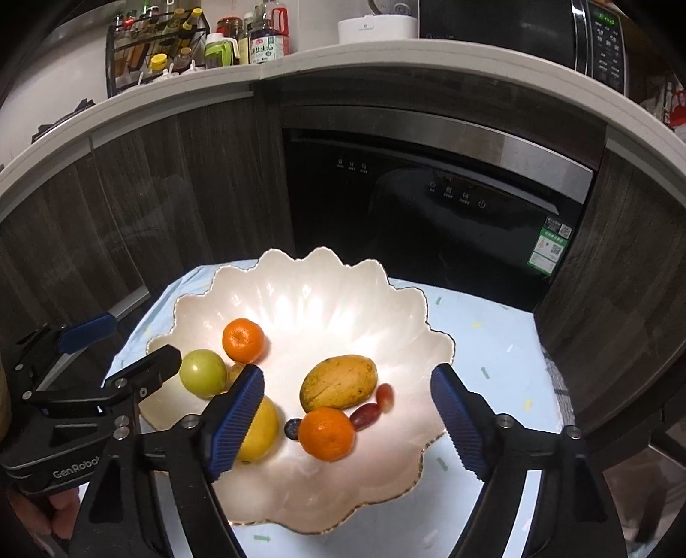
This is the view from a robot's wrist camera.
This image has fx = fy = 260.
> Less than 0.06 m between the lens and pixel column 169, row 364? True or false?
false
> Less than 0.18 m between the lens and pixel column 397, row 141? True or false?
false
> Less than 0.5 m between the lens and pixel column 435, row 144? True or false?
true
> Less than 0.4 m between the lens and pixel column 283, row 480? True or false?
true
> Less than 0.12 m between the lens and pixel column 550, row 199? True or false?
false
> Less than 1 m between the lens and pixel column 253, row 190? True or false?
true
